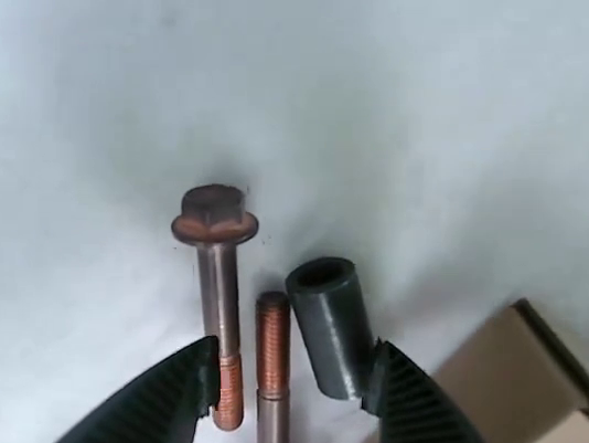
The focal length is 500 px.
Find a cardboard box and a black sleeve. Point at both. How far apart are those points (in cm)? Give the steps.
Cardboard box: pixel (513, 358), depth ≈ 13.8 cm
Black sleeve: pixel (331, 325), depth ≈ 12.8 cm
Difference in the image plane ≈ 5.2 cm
Depth difference = 13.8 - 12.8 = 1.0 cm
Distance = √(difference in the image plane² + depth difference²) = √(5.2² + 1.0²) = 5.3 cm
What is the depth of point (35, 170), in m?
0.125
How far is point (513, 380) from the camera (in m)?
0.134
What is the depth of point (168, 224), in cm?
12.9
